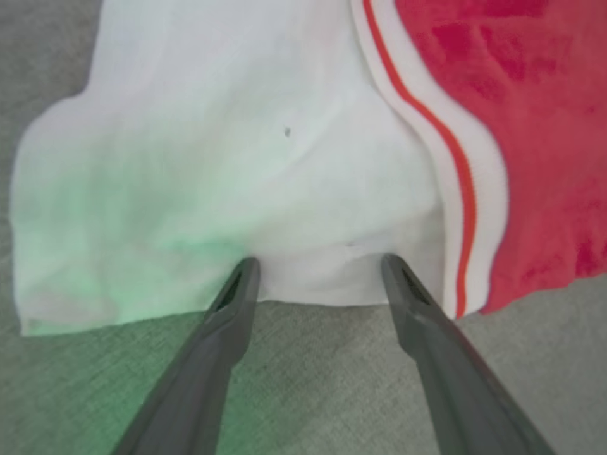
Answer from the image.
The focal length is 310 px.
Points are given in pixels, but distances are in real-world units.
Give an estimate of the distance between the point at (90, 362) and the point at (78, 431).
It's about 2.1 cm.
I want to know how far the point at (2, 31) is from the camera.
Close to 9.0 cm.
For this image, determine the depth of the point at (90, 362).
I'd say 9.3 cm.
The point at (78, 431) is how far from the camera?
About 9.4 cm from the camera.
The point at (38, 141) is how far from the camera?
Roughly 9.0 cm from the viewpoint.
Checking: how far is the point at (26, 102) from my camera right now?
It's about 9.0 cm away.
